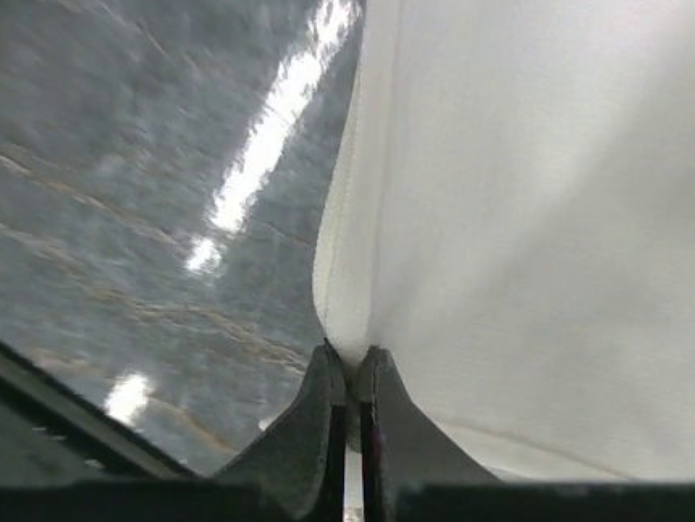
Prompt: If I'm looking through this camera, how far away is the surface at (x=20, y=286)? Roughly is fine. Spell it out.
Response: Twenty-three centimetres

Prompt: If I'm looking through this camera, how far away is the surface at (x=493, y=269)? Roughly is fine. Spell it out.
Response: Eighteen centimetres

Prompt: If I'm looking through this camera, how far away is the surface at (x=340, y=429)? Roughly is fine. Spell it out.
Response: Ten centimetres

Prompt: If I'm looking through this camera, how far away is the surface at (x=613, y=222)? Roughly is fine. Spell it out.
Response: Eighteen centimetres

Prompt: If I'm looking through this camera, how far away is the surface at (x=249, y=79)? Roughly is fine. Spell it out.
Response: Twenty centimetres

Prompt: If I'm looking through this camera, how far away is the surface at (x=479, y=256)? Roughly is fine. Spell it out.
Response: Eighteen centimetres

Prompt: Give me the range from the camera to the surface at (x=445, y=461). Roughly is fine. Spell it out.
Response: Eight centimetres

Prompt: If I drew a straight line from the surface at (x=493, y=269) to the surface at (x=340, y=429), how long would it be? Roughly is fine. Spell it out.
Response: Ten centimetres

